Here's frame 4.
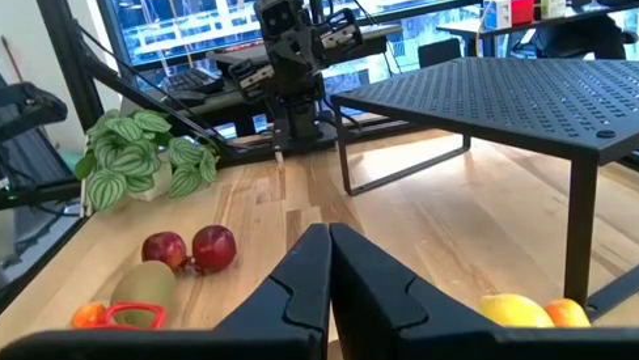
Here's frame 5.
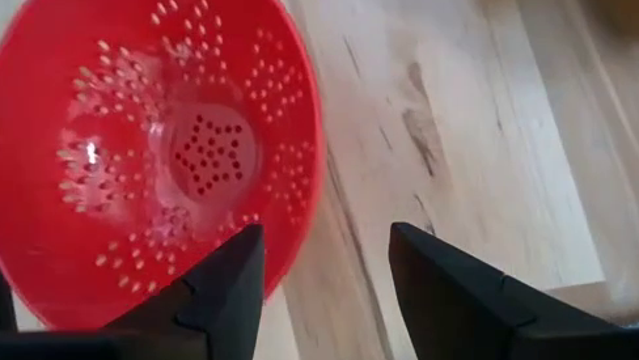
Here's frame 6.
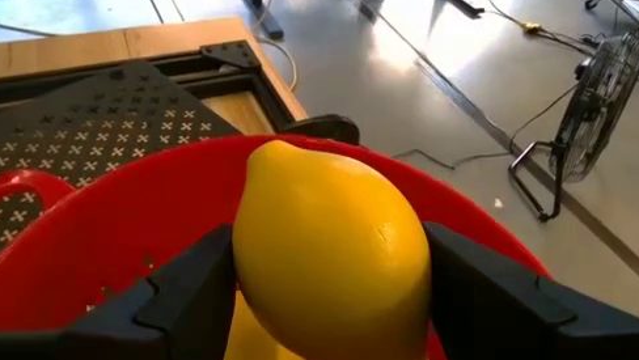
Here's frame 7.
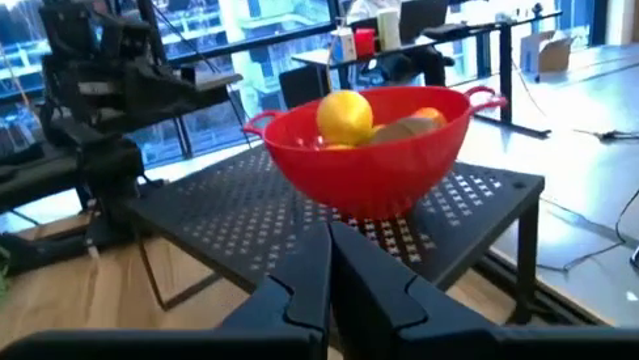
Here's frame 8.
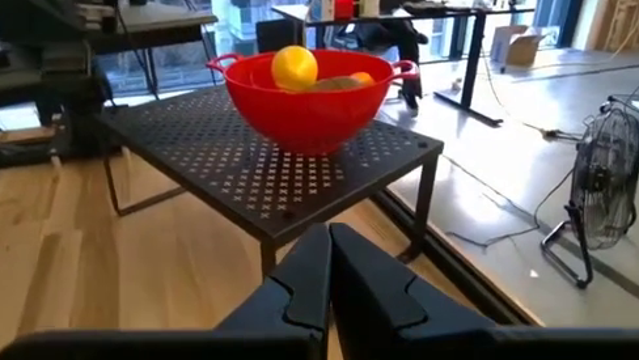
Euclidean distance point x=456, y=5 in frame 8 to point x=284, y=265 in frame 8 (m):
2.98
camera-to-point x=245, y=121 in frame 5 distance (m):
0.18
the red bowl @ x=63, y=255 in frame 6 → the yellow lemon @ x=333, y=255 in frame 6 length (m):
0.08
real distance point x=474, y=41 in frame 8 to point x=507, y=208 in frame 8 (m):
1.51
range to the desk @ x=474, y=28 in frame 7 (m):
2.58
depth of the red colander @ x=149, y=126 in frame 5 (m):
0.19
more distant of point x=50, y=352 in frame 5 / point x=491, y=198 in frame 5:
point x=491, y=198 in frame 5
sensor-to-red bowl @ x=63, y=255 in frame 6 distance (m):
0.11
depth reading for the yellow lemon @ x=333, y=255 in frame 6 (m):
0.08
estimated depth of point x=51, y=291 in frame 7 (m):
0.54
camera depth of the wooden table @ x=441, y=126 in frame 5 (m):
0.19
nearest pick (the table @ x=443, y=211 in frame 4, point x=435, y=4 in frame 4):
table @ x=443, y=211 in frame 4
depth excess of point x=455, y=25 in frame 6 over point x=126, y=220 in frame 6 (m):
2.44
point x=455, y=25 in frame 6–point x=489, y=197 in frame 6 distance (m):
1.39
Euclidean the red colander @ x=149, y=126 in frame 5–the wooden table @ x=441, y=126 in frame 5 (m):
0.13
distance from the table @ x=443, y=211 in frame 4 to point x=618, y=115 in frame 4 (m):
0.22
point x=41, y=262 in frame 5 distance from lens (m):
0.16
